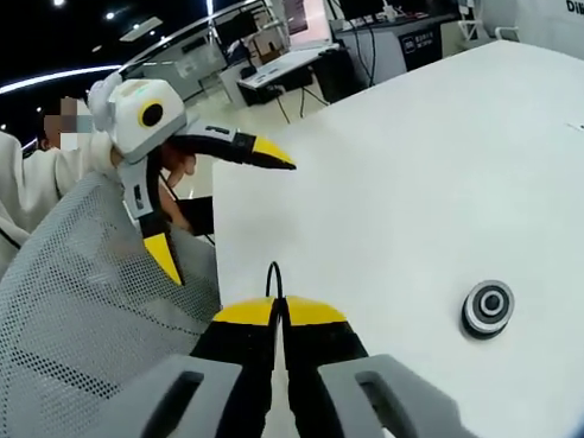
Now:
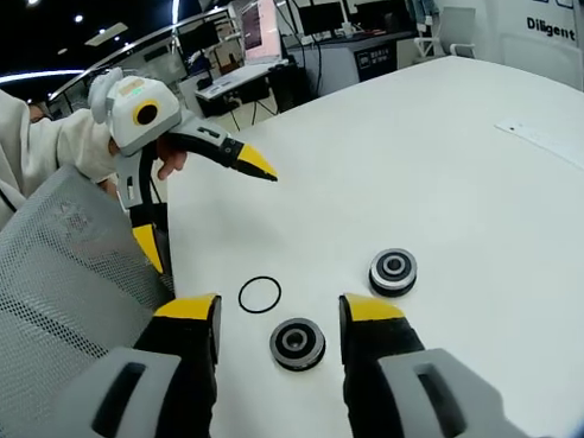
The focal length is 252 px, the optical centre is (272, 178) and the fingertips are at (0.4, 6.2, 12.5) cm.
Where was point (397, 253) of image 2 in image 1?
[494, 287]
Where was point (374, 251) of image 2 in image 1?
[467, 283]
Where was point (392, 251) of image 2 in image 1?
[488, 284]
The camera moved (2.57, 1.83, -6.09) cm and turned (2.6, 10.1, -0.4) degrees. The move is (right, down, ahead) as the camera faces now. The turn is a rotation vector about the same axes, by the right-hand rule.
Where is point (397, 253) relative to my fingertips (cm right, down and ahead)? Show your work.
Same point in image 1: (494, 287)
Lens distortion: too large to triangulate
Depth ~ 19.7 cm
Right of the camera ~ 11.0 cm
Down from the camera ~ 6.6 cm
From the fingertips = (right, down, depth) - fingertips = (11.0, 6.6, 19.7) - (0.4, 6.2, 12.5) = (10.6, 0.4, 7.2) cm
Between the fingers? no
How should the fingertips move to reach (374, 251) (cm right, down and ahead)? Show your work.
Same point in image 1: (467, 283)
Lens distortion: too large to triangulate
Depth ~ 22.9 cm
Right of the camera ~ 10.1 cm
Down from the camera ~ 7.2 cm
From the fingertips = (right, down, depth) - fingertips = (10.1, 7.2, 22.9) - (0.4, 6.2, 12.5) = (9.7, 1.0, 10.4) cm
Between the fingers? no
